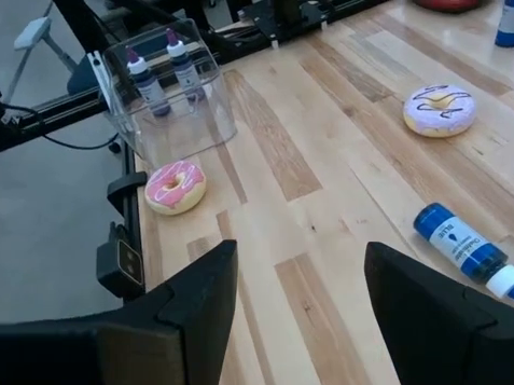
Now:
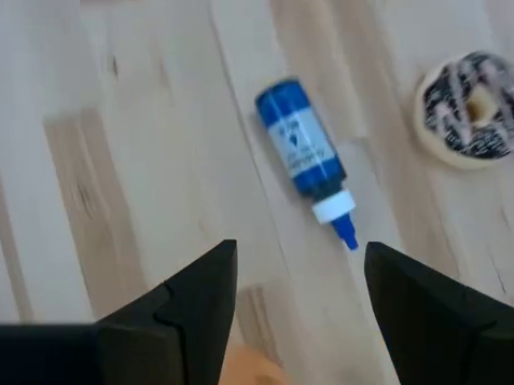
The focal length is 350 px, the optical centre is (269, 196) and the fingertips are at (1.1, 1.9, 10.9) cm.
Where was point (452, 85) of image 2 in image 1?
out of view
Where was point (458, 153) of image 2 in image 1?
out of view
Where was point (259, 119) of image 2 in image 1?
[419, 236]
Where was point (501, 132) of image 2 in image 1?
out of view
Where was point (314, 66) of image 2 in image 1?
[445, 199]
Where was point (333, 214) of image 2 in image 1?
[507, 286]
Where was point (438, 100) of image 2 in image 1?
out of view
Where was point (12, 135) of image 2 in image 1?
[257, 279]
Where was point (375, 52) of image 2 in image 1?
[489, 183]
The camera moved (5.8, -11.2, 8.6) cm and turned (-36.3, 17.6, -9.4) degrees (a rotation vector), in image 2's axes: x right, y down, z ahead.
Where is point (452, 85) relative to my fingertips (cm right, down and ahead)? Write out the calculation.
In image 1: out of view, so can't triangulate
Depth: about 24.2 cm
Right of the camera = (x - centre x) * depth / focal length = (452 - 269) * 24.2 / 350 = 12.7 cm
Down from the camera = (y - centre y) * depth / focal length = (85 - 196) * 24.2 / 350 = -7.7 cm
Offset = (right, down, depth) - fingertips = (12.7, -7.7, 24.2) - (1.1, 1.9, 10.9) = (11.6, -9.6, 13.3) cm
If I closed now, would that point be between the fingertips? no
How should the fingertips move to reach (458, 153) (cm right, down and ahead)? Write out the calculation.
In image 1: out of view, so can't triangulate
Depth: about 24.2 cm
Right of the camera = (x - centre x) * depth / focal length = (458 - 269) * 24.2 / 350 = 13.1 cm
Down from the camera = (y - centre y) * depth / focal length = (153 - 196) * 24.2 / 350 = -3.0 cm
Offset = (right, down, depth) - fingertips = (13.1, -3.0, 24.2) - (1.1, 1.9, 10.9) = (12.0, -4.9, 13.3) cm
If I closed now, would that point be between the fingertips? no
